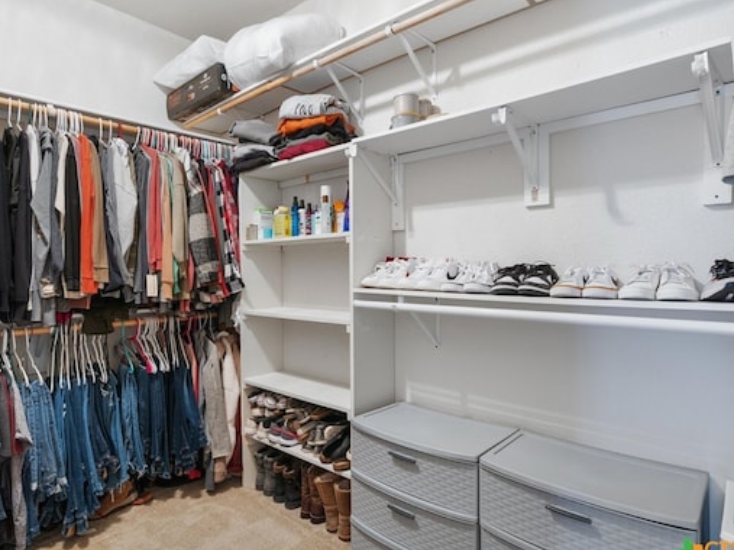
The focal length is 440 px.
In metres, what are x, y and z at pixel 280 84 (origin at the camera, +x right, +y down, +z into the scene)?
(-0.42, -0.91, 2.07)

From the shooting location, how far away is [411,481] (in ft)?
5.21

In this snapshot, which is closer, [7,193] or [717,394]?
[717,394]

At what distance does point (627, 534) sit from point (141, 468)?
204 cm

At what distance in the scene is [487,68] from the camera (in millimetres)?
1811

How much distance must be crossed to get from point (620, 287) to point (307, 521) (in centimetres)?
173

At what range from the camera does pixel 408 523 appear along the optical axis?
5.27 feet

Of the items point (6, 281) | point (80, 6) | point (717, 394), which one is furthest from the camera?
point (80, 6)

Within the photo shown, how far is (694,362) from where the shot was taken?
1.40 meters

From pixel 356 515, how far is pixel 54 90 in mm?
2554

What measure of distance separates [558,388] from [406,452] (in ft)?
1.96

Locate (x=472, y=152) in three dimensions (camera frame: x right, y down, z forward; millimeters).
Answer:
(428, -502, 1831)

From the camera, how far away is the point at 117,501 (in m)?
2.13

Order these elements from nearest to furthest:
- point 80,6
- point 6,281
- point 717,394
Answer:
point 717,394, point 6,281, point 80,6

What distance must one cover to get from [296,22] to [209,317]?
162 centimetres

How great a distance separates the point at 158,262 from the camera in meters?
2.02

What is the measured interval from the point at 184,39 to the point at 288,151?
137cm

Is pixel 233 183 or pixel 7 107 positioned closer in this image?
pixel 7 107

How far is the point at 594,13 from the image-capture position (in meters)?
1.57

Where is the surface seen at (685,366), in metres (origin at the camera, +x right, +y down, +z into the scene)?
(0.97, 0.28, 1.42)

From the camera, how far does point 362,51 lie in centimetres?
194

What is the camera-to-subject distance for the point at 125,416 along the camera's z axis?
2094 mm
